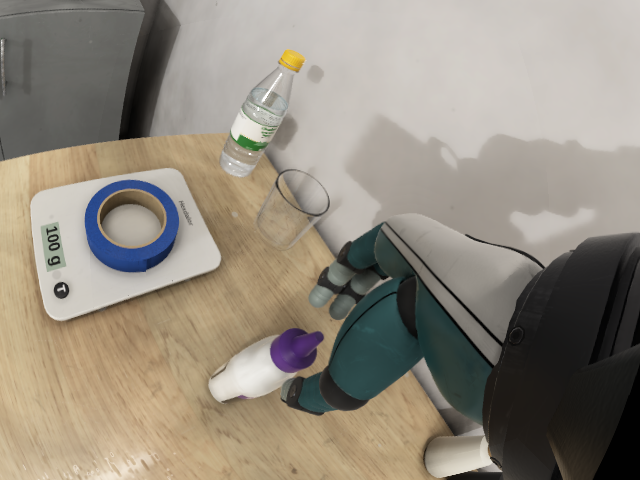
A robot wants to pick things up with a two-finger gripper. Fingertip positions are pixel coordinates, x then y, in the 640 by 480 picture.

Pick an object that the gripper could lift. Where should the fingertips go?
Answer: [[267, 185], [319, 224]]

